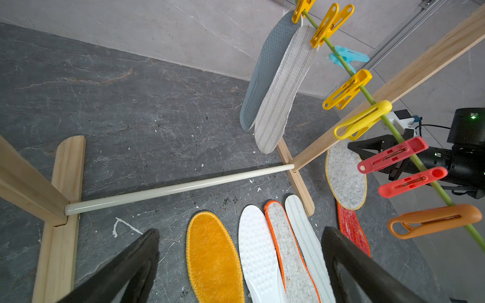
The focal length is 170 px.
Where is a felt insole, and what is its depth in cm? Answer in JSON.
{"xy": [211, 254], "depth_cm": 26.6}
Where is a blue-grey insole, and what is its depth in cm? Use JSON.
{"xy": [278, 39], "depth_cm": 28.9}
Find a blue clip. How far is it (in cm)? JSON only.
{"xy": [349, 55], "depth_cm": 21.2}
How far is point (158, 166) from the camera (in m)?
0.310
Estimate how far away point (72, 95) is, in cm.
31.2
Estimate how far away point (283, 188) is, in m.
0.402
